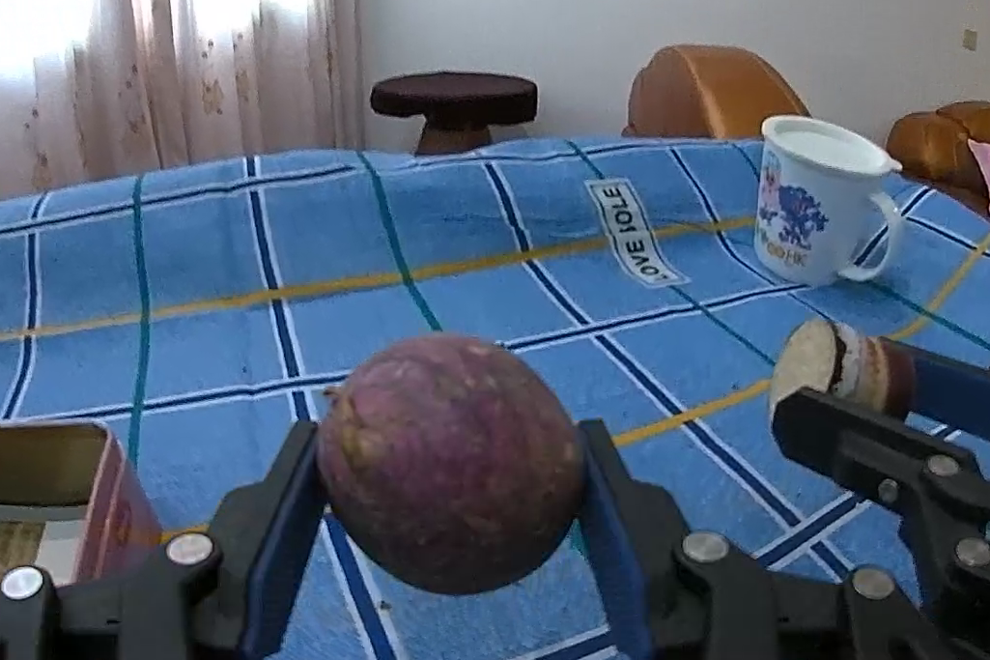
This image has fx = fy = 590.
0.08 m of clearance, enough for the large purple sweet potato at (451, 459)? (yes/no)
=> yes
